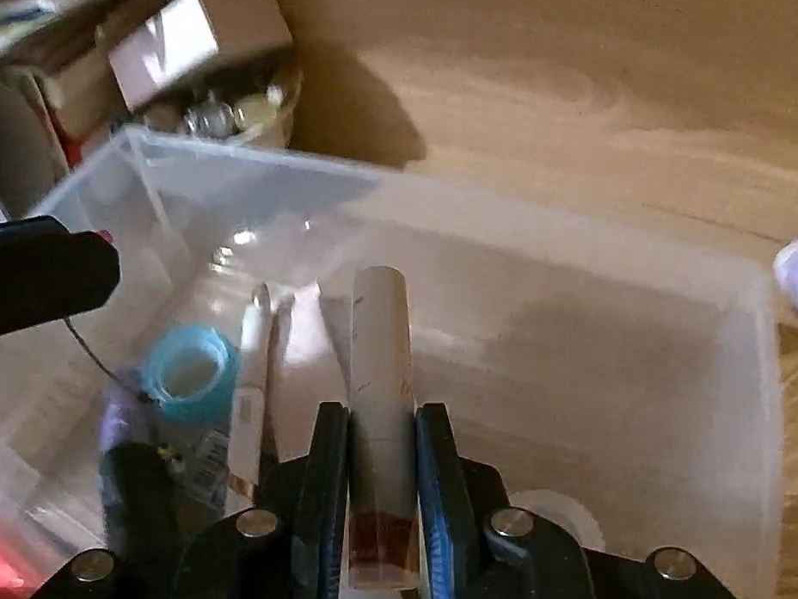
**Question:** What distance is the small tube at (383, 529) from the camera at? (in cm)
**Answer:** ~10cm

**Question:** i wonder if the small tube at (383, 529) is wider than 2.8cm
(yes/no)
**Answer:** No

